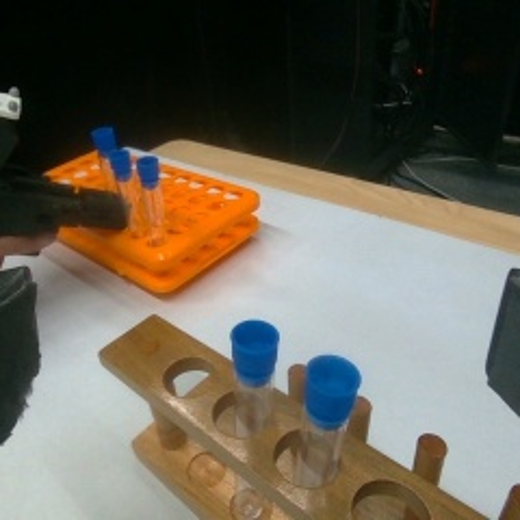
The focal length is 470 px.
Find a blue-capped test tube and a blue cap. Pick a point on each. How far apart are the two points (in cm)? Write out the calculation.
Blue-capped test tube: pixel (334, 375), depth ≈ 14.2 cm
Blue cap: pixel (254, 334), depth ≈ 16.2 cm
Offset in the image plane ≈ 2.4 cm
Depth offset = 16.2 − 14.2 = 2.0 cm
Straight-line distance = √(offset in the image plane² + depth offset²) = √(2.4² + 2.0²) = 3.1 cm
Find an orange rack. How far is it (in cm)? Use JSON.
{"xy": [209, 206], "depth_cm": 40.8}
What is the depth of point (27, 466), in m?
0.271
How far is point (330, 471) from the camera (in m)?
0.153
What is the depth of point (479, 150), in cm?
157.7
